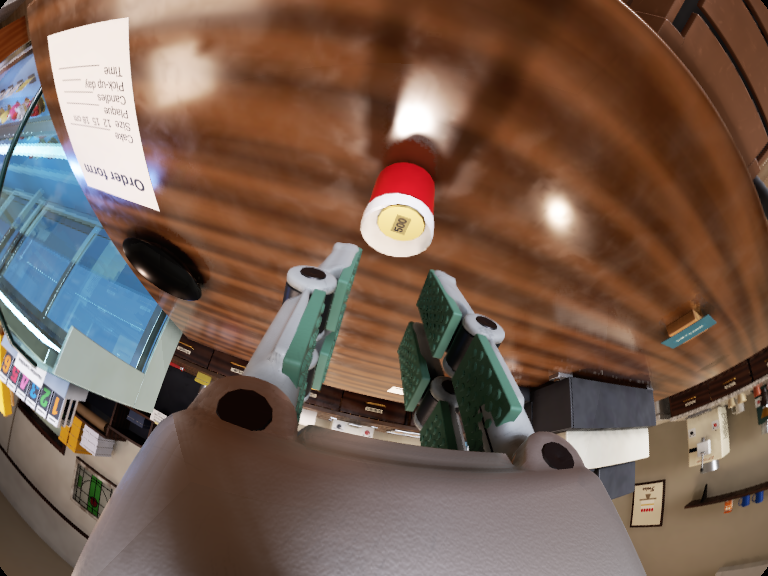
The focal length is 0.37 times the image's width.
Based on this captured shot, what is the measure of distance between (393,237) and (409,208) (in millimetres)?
24

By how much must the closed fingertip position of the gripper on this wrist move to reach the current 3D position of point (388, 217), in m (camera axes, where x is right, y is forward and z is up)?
(0.004, 0.019, 0.052)

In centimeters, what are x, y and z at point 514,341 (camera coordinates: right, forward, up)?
(17.1, 34.5, -7.0)

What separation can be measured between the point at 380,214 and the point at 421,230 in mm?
24

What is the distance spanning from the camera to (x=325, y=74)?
12.6 cm

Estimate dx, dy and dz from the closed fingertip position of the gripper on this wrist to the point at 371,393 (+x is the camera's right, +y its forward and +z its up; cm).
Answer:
(-3.1, 57.5, -25.7)

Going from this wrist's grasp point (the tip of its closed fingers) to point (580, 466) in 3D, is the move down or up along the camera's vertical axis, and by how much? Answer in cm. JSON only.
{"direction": "down", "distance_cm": 2.0}

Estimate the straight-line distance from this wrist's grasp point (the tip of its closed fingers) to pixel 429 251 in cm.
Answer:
12.3

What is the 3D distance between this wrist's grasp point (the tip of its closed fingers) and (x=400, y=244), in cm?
5.6

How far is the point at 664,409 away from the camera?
59.66 inches

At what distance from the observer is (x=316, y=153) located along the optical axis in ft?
0.567

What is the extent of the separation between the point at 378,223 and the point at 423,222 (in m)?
0.024

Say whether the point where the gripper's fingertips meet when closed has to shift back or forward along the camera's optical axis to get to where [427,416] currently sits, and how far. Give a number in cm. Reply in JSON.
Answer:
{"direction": "back", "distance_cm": 2.5}

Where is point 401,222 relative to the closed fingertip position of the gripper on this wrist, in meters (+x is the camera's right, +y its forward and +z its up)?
(0.011, 0.020, 0.049)

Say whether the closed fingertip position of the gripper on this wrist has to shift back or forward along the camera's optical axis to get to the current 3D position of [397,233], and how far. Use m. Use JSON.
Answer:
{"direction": "forward", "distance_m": 0.028}

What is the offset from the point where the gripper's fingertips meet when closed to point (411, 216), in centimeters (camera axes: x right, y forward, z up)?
(1.6, 1.6, 5.2)

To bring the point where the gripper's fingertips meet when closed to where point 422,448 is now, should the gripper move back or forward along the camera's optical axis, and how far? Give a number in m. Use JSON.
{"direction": "back", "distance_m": 0.085}

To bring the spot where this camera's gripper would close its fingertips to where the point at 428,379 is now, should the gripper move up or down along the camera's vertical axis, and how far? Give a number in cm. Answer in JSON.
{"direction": "down", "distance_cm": 2.1}

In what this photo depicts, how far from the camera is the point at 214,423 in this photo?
29 millimetres

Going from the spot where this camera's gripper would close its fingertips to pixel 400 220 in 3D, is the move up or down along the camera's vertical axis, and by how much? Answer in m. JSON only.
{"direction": "up", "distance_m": 0.050}
